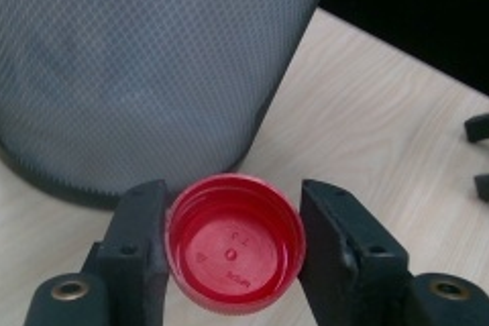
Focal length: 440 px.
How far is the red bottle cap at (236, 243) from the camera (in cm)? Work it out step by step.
True size ~ 3.0 cm
Endpoints: (236, 174), (236, 314)
Size in pixels = 314 - 174 = 140 px
Distance = focal length * true size / size in pixels = 440 * 3.0 / 140 = 9.4 cm
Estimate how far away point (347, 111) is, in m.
0.39
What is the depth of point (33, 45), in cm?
18.8
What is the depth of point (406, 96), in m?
0.44
